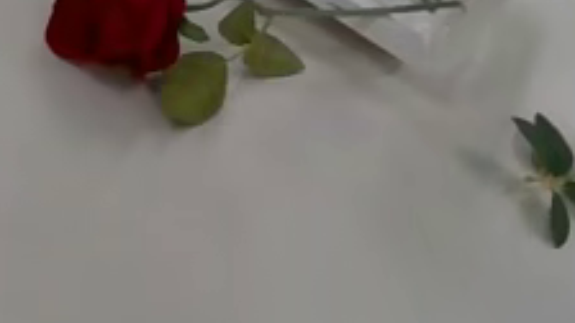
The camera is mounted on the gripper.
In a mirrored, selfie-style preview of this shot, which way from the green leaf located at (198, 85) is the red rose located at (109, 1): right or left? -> right
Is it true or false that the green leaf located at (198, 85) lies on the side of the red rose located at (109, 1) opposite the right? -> false
